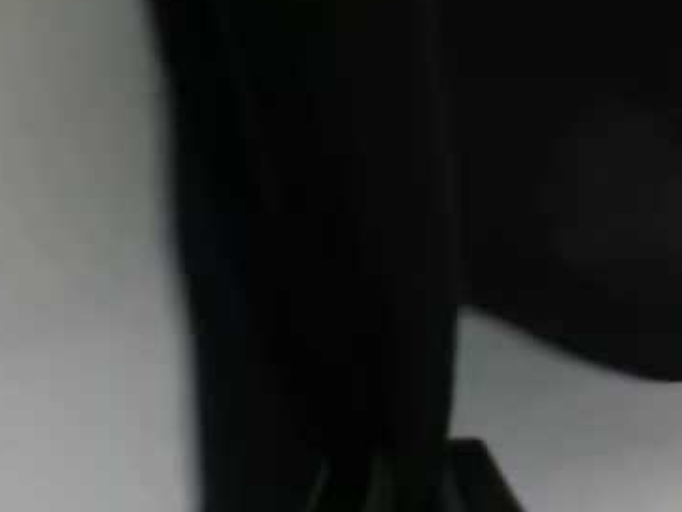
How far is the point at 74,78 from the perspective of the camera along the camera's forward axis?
261 mm

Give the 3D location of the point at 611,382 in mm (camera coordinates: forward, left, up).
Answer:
(326, -77, -36)

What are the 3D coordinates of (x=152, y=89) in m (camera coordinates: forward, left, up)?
(0.266, 0.044, 0.039)

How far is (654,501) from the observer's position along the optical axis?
0.342m

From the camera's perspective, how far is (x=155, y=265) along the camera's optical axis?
27.9 centimetres

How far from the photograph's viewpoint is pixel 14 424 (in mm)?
280

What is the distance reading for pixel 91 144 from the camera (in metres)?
0.266

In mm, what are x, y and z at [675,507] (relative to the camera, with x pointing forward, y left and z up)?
(345, -100, -75)

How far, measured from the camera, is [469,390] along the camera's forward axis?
314 millimetres

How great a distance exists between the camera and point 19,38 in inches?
10.04

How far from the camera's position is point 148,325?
28.3 cm

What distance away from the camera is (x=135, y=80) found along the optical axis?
0.264 m
